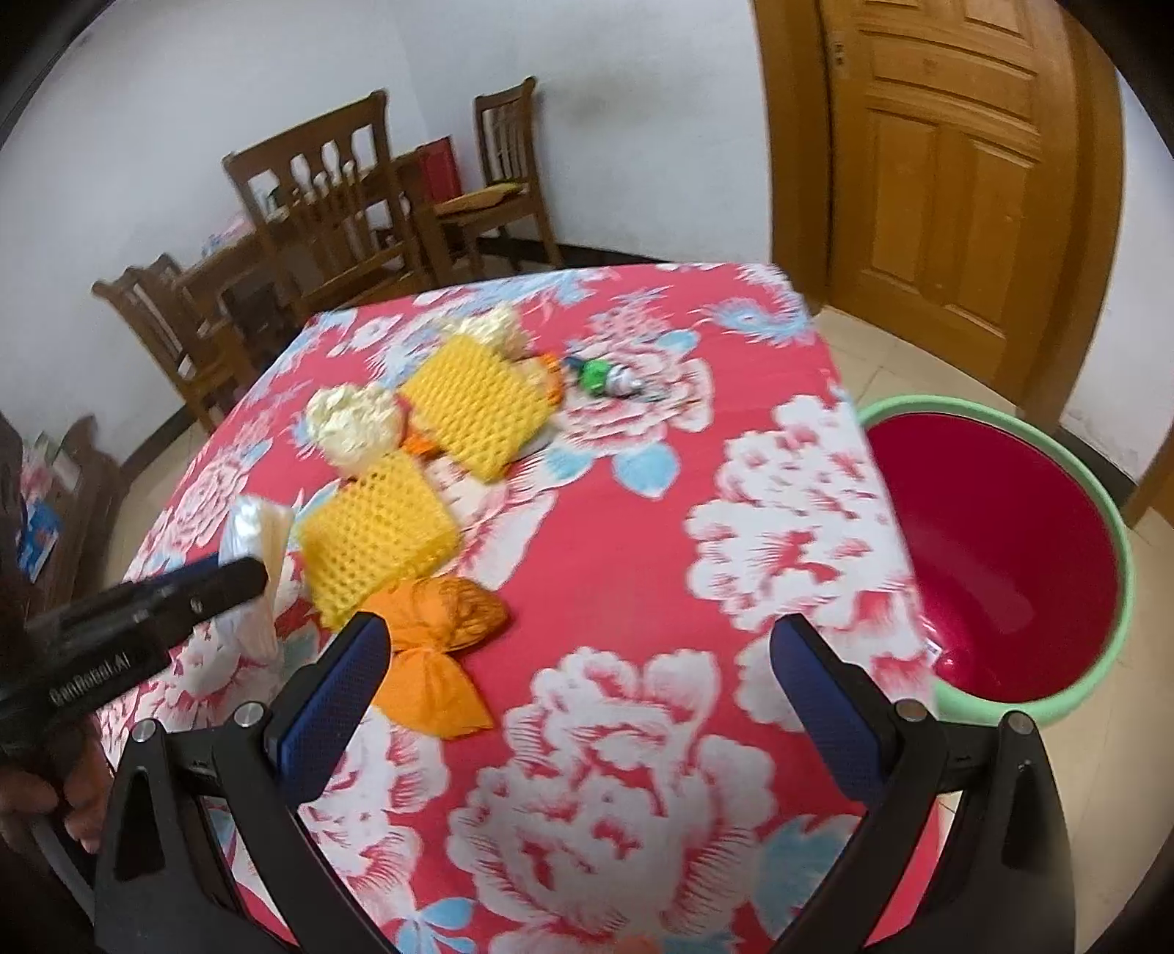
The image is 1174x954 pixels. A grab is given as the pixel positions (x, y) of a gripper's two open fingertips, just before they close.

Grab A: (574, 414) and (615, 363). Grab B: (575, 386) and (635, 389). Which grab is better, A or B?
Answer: A

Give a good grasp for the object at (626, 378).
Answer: [[595, 415], [637, 368]]

